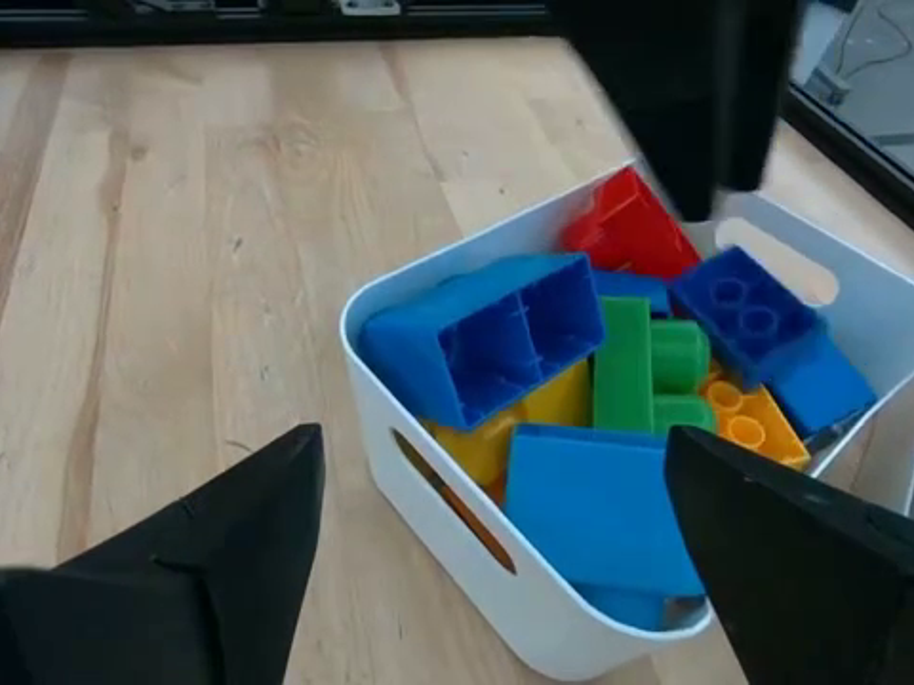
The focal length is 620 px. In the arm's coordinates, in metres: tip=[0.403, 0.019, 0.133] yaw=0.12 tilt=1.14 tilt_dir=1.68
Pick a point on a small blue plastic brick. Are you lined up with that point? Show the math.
Small blue plastic brick: at (762, 326)
Going straight down, the gripper lands: below the image
Offset right in the image ≈ 0.110 m
Offset up in the image ≈ 0.102 m
Image right, in the arm's axes = (cos(yaw), sin(yaw)) = (cos(0.12), sin(0.12)) = (0.993, 0.120)
Image up, in the arm's axes = (-sin(yaw), cos(yaw)) = (-0.120, 0.993)
Move = offset right × image right + offset up × image up = 0.110 × (0.993, 0.120) + 0.102 × (-0.120, 0.993) = (0.097, 0.114) m
New position = tip + move = (0.403, 0.019) + (0.097, 0.114) = (0.500, 0.133) m
Distance to move = √(0.097² + 0.114²) = 0.150 m
Lined up (within 0.02 m)? 0.150 ≥ 0.02, so no
